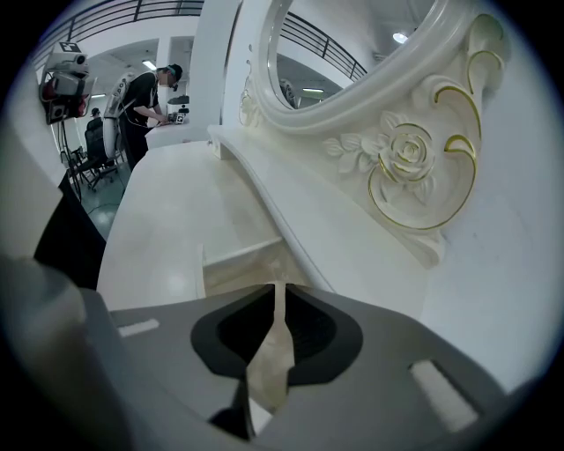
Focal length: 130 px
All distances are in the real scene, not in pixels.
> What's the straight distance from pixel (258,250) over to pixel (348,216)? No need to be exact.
0.12 m
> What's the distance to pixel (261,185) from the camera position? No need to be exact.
It's 0.18 m away.
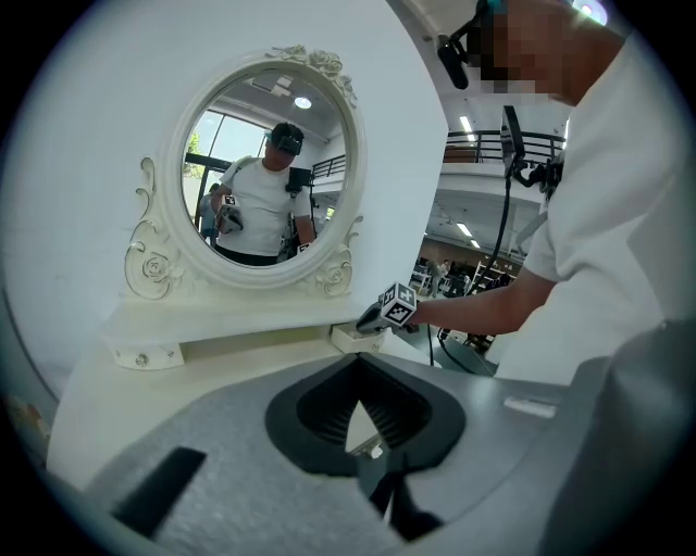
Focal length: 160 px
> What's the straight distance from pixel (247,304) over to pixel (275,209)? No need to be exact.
0.28 m
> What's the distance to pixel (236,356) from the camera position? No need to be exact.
It's 0.33 m away.
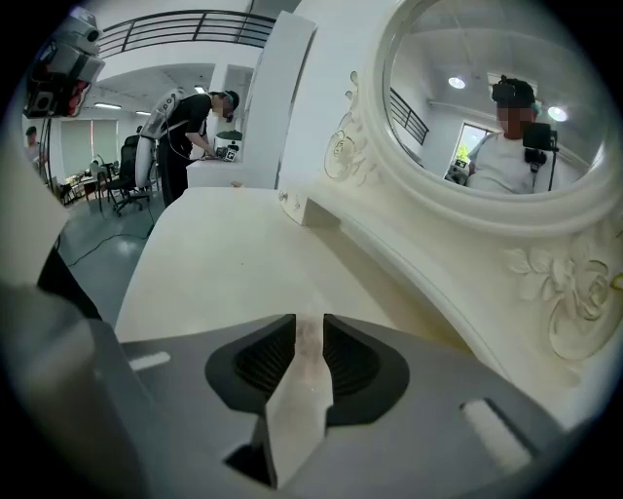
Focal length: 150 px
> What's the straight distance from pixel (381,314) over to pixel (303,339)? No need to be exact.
0.12 m
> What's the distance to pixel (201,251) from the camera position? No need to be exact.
It's 0.20 m away.
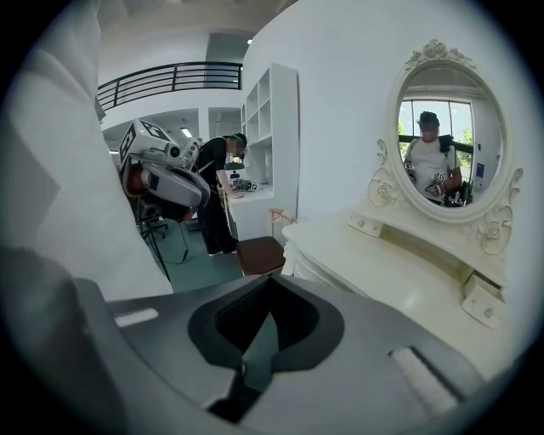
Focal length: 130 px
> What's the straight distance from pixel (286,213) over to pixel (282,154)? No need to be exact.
0.49 m
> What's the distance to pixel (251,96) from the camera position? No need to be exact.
It's 1.15 m away.
